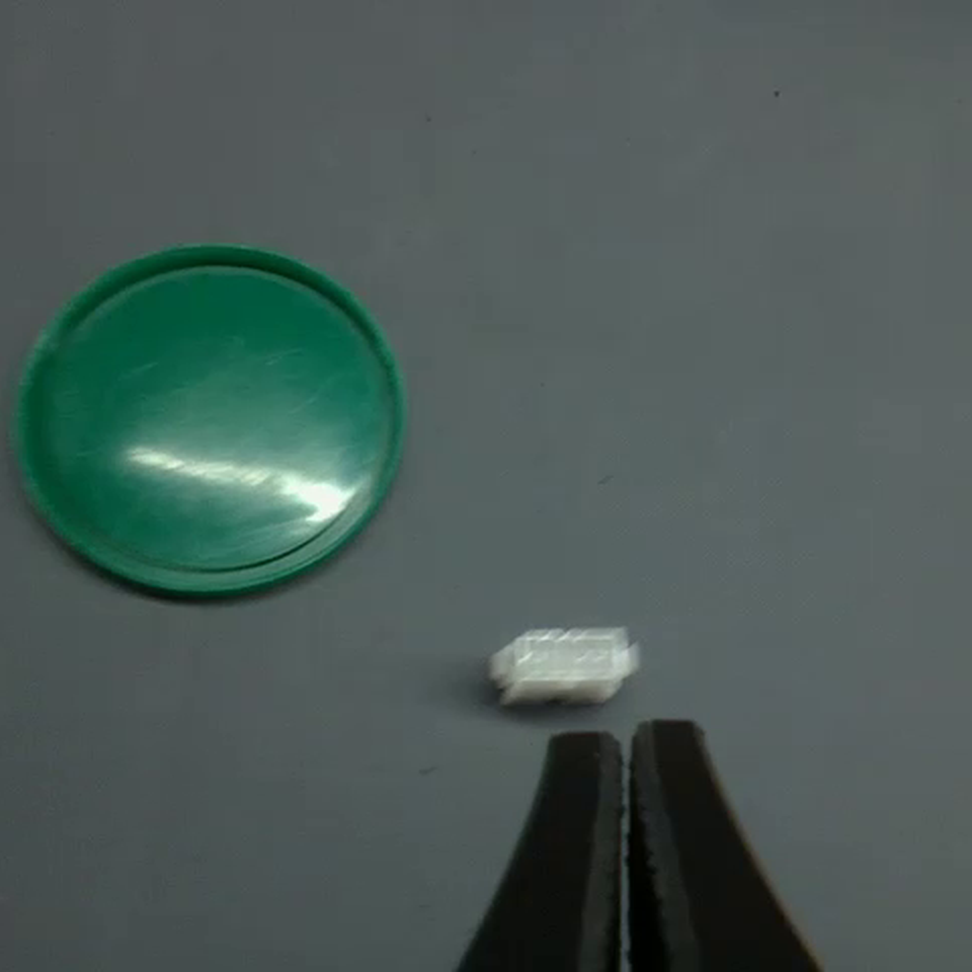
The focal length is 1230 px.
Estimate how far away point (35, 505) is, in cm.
27.2
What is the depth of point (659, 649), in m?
0.28
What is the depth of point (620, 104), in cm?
33.6
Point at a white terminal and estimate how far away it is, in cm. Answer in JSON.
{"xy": [549, 663], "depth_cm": 26.4}
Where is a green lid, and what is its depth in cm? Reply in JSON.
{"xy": [211, 403], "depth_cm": 28.8}
